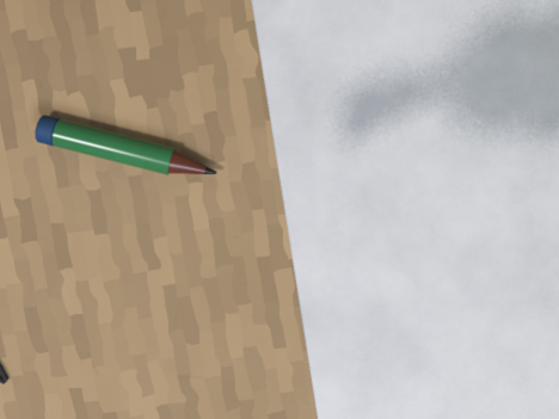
Is the marker at (x=116, y=147) nearer than 0.9 meters to the camera or not? Return a boolean.
true
The point at (x=259, y=276) and the marker at (x=116, y=147): distance in m? Digits only.
0.123
Range to the point at (x=192, y=417) in m? Digits only.
0.455
How far do you reckon the point at (x=192, y=417) is from the point at (x=356, y=331) in m? Digits only.
0.123
I'd like the distance from the camera to the point at (x=272, y=141). I need it in m. Digits only.
0.430
What's the range from the camera to the point at (x=259, y=276) in m? Digits only.
0.442
Tell me how far into the scene the point at (x=356, y=331) sits, measured from the camera. I need it in m. Digits only.
0.449
